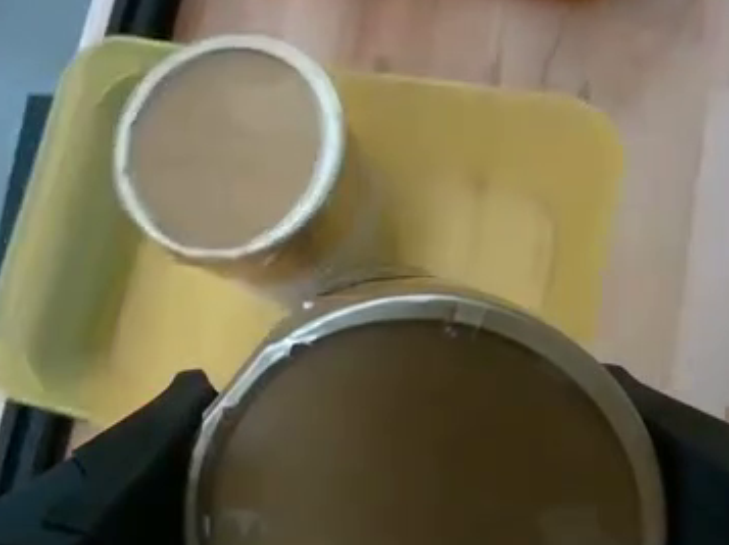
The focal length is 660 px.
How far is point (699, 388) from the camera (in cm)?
23.4
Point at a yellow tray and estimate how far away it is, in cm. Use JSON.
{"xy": [499, 162], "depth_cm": 25.1}
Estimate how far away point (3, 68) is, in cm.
134.2
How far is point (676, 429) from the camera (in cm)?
8.1
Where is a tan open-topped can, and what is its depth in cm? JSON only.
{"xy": [425, 494], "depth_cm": 7.9}
